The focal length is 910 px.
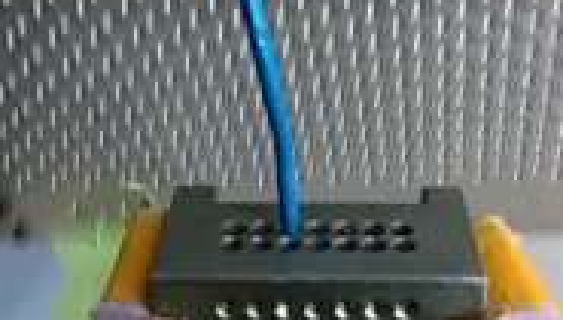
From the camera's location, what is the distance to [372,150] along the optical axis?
48.4 centimetres

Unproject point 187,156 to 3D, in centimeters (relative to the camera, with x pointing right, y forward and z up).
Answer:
(-5.2, 50.3, 0.2)

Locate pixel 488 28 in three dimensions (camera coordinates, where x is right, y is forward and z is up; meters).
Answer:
(0.092, 0.403, 0.058)

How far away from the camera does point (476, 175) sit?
0.496 m

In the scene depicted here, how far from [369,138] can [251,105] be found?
0.066 meters

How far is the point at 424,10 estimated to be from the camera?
0.397 metres

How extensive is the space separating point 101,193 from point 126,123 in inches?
2.89

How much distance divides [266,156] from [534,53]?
156mm

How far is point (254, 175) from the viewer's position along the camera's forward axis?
51.0 cm

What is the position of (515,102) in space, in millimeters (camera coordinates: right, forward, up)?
(114, 443, 28)

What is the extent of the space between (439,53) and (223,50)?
101mm

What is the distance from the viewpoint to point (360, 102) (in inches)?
17.79

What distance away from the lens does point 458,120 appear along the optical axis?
459 mm

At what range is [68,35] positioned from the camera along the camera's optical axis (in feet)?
1.402

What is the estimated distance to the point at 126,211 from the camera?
21.68 inches

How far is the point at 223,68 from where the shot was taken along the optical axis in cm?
43.8

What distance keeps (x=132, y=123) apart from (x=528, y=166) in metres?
0.210
